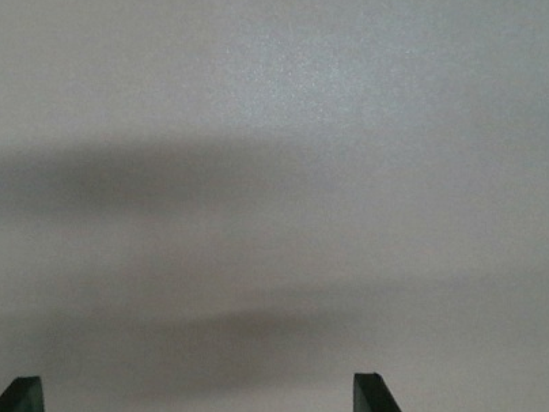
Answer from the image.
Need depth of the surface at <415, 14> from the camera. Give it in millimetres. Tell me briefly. Roughly 215 mm from the viewpoint.
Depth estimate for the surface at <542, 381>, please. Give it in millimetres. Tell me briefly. Approximately 243 mm.
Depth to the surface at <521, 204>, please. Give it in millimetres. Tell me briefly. Around 230 mm.
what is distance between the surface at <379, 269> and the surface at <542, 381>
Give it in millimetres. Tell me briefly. Roughly 90 mm in a straight line.
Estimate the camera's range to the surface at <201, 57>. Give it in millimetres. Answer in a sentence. It's roughly 210 mm from the lens.
